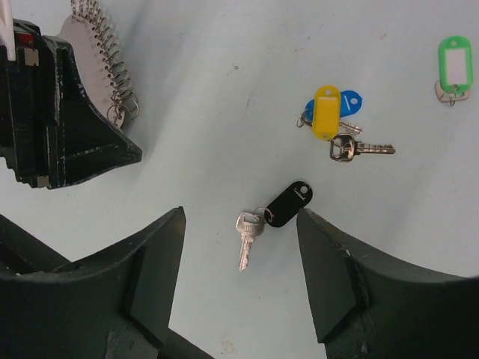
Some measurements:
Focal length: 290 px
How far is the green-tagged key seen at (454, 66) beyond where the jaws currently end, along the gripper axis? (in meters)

Depth-wise, along the approach, the green-tagged key seen at (454, 66) lies in front of the fingers by 0.141 m.

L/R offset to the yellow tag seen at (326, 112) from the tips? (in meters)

To line the gripper up with the yellow tag seen at (326, 112), it needs to move 0.073 m to the right.

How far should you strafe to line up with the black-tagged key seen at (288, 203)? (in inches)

Taken left-right from the claw, the black-tagged key seen at (288, 203) is located 1.6 in to the right.

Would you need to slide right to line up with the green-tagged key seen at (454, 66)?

yes

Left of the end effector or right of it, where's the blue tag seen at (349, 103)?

Relative to the end effector, the blue tag seen at (349, 103) falls on the right.

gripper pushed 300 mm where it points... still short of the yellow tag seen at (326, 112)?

no

